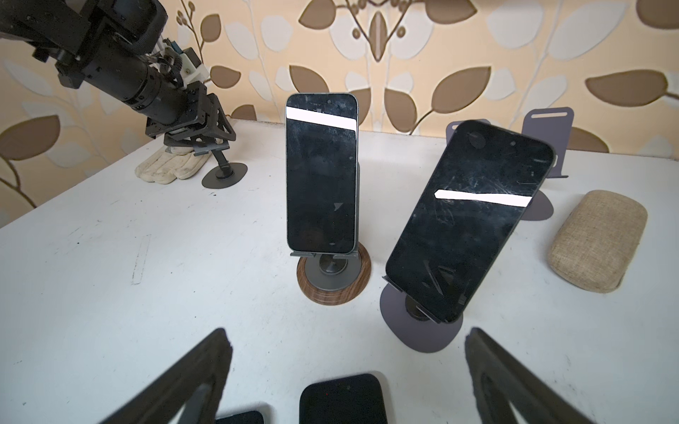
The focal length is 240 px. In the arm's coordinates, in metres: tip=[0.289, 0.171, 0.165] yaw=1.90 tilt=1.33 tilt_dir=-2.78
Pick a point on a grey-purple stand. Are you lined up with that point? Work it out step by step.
Grey-purple stand: at (414, 331)
Going straight down, the gripper lands: below the image
Offset right in the image ≈ 0.056 m
Offset up in the image ≈ 0.071 m
Image right, in the arm's axes = (cos(yaw), sin(yaw)) = (cos(1.90), sin(1.90)) = (-0.323, 0.946)
Image up, in the arm's axes = (-sin(yaw), cos(yaw)) = (-0.946, -0.323)
Move = offset right × image right + offset up × image up = 0.056 × (-0.323, 0.946) + 0.071 × (-0.946, -0.323) = (-0.085, 0.030) m
Goal = tip + move = (0.289, 0.171) + (-0.085, 0.030) = (0.204, 0.201) m
Length of the move = √((-0.085)² + 0.030²) = 0.090 m
Lined up (within 0.02 m)? 0.090 ≥ 0.02, so no
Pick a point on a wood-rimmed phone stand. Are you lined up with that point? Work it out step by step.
Wood-rimmed phone stand: at (333, 283)
Going straight down, the gripper lands: below the image
Offset right in the image ≈ -0.029 m
Offset up in the image ≈ 0.120 m
Image right, in the arm's axes = (cos(yaw), sin(yaw)) = (cos(1.90), sin(1.90)) = (-0.323, 0.946)
Image up, in the arm's axes = (-sin(yaw), cos(yaw)) = (-0.946, -0.323)
Move = offset right × image right + offset up × image up = -0.029 × (-0.323, 0.946) + 0.120 × (-0.946, -0.323) = (-0.104, -0.066) m
Goal = tip + move = (0.289, 0.171) + (-0.104, -0.066) = (0.185, 0.105) m
Length of the move = √((-0.104)² + (-0.066)²) = 0.123 m
Lined up (within 0.02 m)? 0.123 ≥ 0.02, so no
